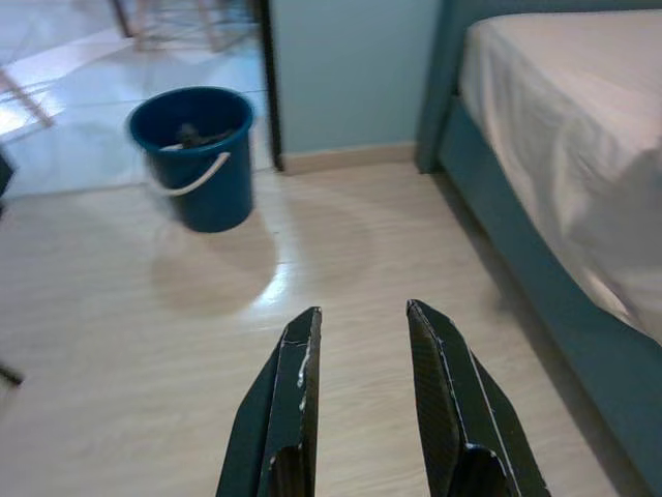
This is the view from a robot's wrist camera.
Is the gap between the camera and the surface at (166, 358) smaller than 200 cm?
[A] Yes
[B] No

[A]

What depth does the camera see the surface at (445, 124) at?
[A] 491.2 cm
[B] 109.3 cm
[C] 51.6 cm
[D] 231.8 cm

[B]

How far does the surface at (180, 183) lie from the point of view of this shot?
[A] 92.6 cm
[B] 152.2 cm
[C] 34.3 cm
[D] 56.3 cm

[A]

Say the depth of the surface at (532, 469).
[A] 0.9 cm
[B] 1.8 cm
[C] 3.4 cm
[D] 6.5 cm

[D]

